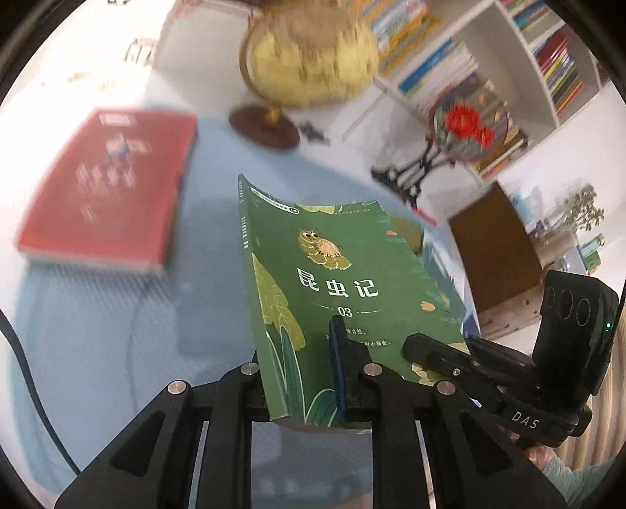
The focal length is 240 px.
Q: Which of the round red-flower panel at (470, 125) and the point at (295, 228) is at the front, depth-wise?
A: the point at (295, 228)
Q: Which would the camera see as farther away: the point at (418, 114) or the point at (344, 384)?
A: the point at (418, 114)
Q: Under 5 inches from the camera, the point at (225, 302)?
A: no
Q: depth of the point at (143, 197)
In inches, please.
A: 7.0 inches
